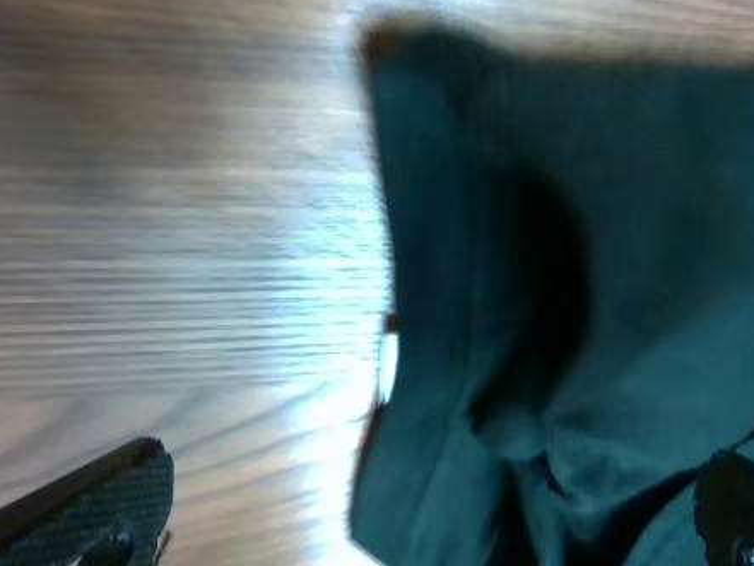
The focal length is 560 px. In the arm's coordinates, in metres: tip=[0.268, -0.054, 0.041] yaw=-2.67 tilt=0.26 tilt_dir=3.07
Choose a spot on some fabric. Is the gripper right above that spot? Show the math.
Fabric: pixel (684, 229)
Where the gripper would land: (384, 283)
Offset right in the picture ≈ 0.073 m
Offset up in the picture ≈ 0.014 m
Picture right, in the arm's axes = (cos(yaw), sin(yaw)) = (cos(-2.67), sin(-2.67)) = (-0.891, -0.454)
Picture up, in the arm's axes = (-sin(yaw), cos(yaw)) = (0.454, -0.891)
Move = offset right × picture right + offset up × picture up = 0.073 × (-0.891, -0.454) + 0.014 × (0.454, -0.891) = (-0.059, -0.046) m
Goal = tip + move = (0.268, -0.054) + (-0.059, -0.046) = (0.209, -0.100) m
Distance to move = √((-0.059)² + (-0.046)²) = 0.075 m
Lined up (within 0.02 m)? 0.075 ≥ 0.02, so no
